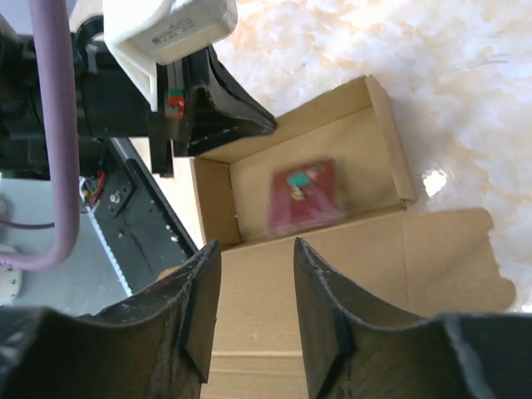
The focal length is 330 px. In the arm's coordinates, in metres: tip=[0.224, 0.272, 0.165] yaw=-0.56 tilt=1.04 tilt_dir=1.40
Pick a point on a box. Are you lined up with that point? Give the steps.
Box: at (383, 247)
Going straight down, the gripper lands at: (336, 236)
Error right in the picture ≈ 0.033 m
Error up in the picture ≈ -0.006 m
Picture right, in the arm's axes = (cos(yaw), sin(yaw)) = (cos(-0.56), sin(-0.56)) = (0.847, -0.531)
Picture up, in the arm's axes = (-sin(yaw), cos(yaw)) = (0.531, 0.847)
Move = error right · picture right + error up · picture up = 0.033 · (0.847, -0.531) + (-0.006) · (0.531, 0.847) = (0.025, -0.023) m
Goal = tip + move = (0.224, 0.272) + (0.025, -0.023) = (0.249, 0.249) m
Distance to move = √(0.025² + (-0.023)²) = 0.034 m
Lined up (within 0.02 m)? 0.034 ≥ 0.02, so no
